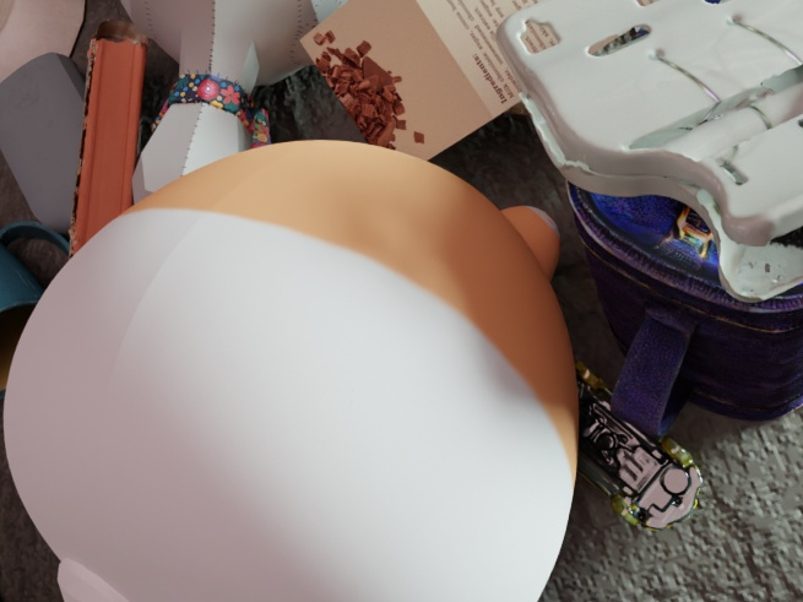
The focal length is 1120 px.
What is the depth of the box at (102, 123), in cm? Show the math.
Opposite edges: (107, 21), (82, 246)
Actual span ≈ 14.2 cm
Apparent span = √((107 − 82)² + (246 − 21)²) = 226 px
Distance = focal length × actual span ÷ apparent span = 1120 × 14.2 ÷ 226 = 70.4 cm
